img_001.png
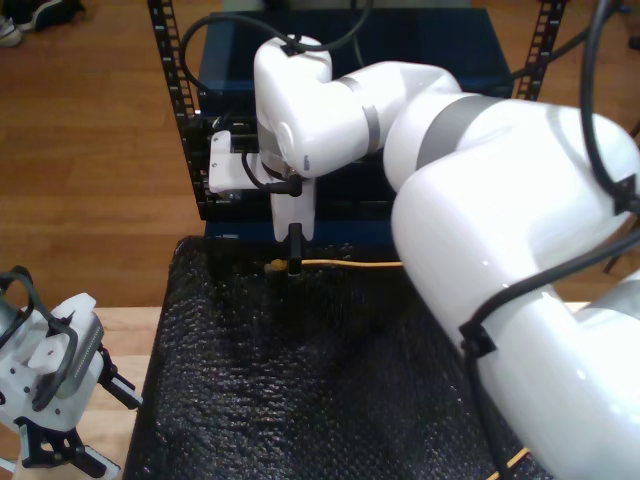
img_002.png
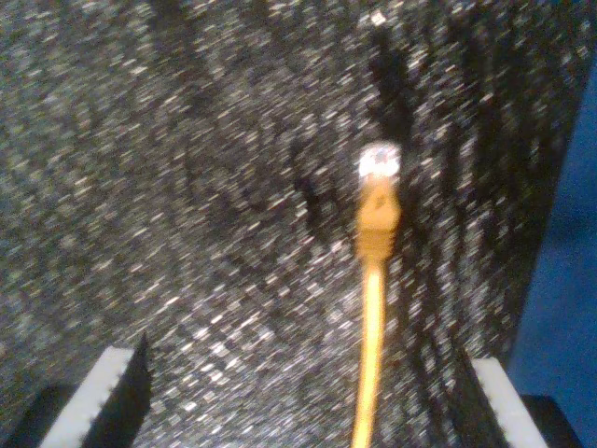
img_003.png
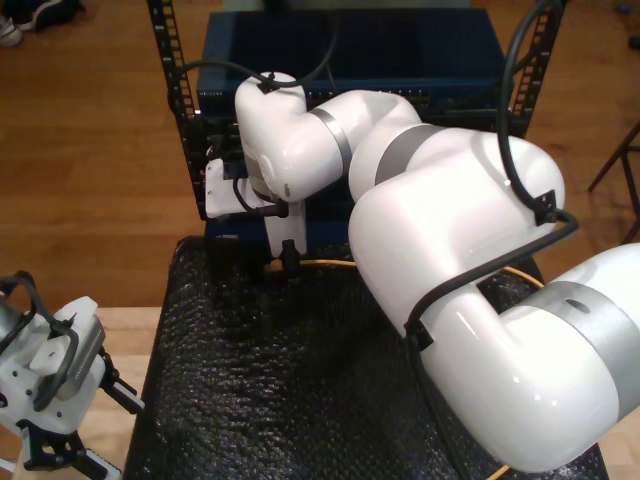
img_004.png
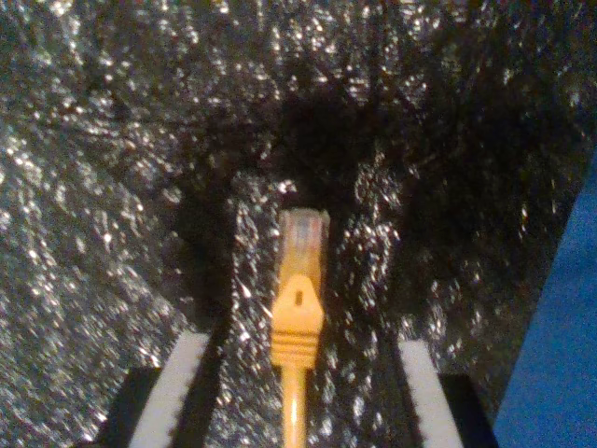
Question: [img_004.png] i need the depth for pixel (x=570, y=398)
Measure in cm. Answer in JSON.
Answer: {"value_cm": 19.4}

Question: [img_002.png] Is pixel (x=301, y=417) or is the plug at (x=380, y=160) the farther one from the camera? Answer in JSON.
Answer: {"value": "pixel (x=301, y=417)"}

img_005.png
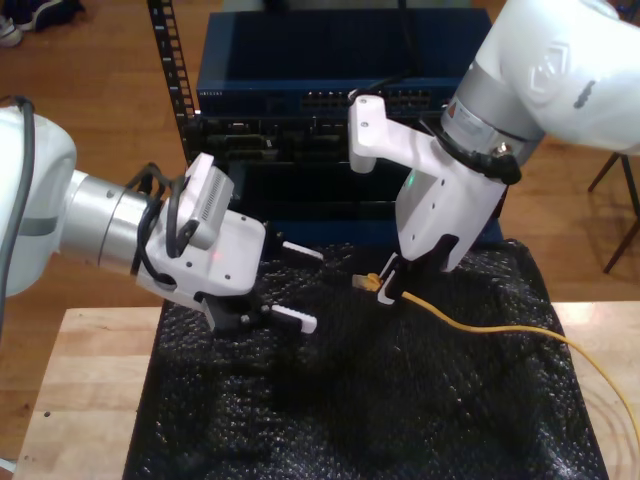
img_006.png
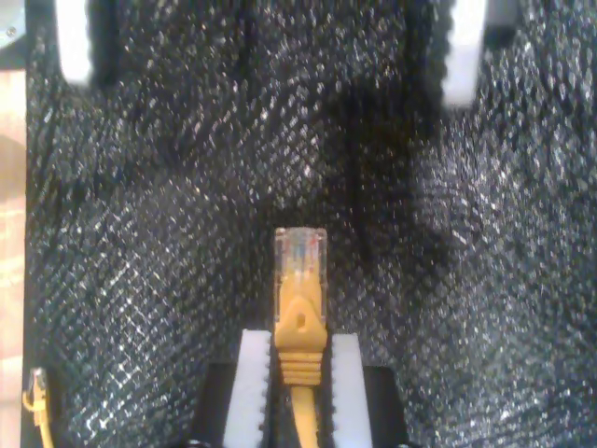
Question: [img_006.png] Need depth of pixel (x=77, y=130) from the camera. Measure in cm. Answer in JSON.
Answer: {"value_cm": 39.7}

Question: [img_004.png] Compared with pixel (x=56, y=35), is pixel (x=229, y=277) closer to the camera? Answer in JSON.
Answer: {"value": false}

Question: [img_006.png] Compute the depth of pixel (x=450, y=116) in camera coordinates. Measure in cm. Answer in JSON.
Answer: {"value_cm": 35.5}

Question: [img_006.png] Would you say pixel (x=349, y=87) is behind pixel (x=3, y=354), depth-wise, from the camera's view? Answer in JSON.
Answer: {"value": false}

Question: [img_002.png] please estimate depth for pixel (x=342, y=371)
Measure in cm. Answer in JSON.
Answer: {"value_cm": 23.0}

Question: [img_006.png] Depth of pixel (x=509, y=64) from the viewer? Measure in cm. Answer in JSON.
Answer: {"value_cm": 34.9}

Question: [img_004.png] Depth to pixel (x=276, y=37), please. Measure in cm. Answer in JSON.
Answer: {"value_cm": 12.9}

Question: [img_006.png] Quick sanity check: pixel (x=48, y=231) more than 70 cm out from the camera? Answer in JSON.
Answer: {"value": false}

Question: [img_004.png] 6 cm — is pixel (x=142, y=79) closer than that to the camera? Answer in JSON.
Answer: {"value": false}

